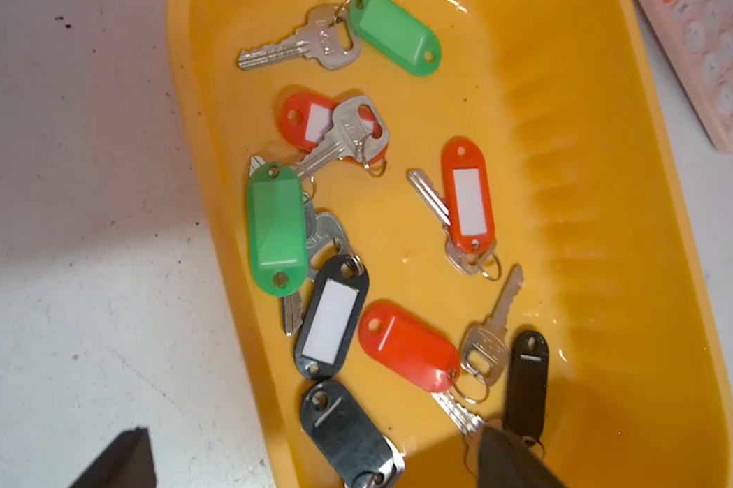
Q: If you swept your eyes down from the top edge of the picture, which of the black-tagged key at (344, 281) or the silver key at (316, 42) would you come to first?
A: the silver key
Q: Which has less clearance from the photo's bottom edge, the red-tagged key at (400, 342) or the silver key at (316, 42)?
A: the red-tagged key
